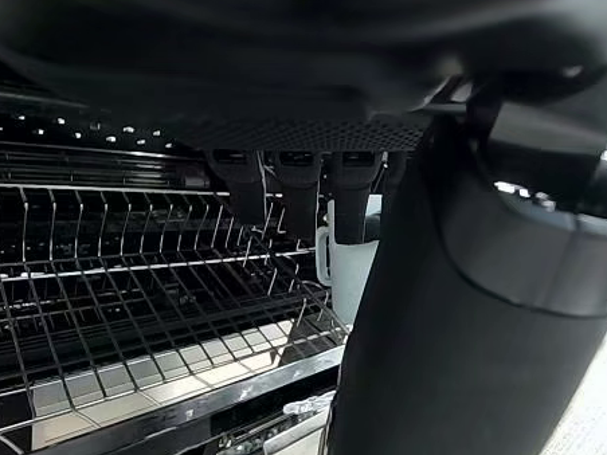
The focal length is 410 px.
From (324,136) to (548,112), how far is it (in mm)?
47

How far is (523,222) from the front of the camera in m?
0.06

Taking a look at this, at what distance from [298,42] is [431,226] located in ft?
0.12

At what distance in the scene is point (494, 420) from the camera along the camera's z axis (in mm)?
73

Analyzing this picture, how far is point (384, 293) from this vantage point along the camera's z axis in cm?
7.9

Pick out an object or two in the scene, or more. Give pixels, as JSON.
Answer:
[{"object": "cup", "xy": [348, 261]}]

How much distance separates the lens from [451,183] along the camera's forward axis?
2.55 inches

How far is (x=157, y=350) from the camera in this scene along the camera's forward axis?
34.7 cm

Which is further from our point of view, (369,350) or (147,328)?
(147,328)

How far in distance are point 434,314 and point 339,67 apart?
4.5 centimetres

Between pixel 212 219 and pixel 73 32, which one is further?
pixel 212 219

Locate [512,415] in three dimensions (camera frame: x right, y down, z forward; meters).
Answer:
(0.038, 0.034, 0.072)

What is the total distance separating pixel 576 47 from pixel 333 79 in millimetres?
34

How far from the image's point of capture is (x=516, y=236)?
0.195 feet

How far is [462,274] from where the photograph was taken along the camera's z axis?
2.61 inches

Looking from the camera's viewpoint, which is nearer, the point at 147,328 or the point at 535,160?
the point at 535,160

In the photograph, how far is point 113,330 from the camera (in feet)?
1.16

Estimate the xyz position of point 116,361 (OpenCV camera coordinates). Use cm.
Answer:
(-13.7, 9.9, 32.3)
